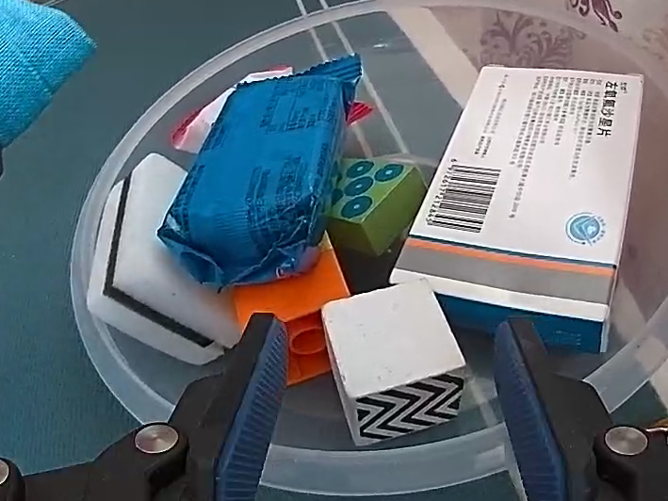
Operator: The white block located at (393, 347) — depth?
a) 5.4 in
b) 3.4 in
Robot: a
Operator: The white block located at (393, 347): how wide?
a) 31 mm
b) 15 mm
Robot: a
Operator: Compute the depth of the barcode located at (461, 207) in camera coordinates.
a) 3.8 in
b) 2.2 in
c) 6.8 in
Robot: c
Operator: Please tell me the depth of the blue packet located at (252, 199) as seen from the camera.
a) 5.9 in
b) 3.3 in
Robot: a
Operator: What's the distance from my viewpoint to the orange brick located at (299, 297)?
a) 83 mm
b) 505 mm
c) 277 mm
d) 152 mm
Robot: d
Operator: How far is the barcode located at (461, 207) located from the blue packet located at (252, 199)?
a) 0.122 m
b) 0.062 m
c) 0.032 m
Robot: b
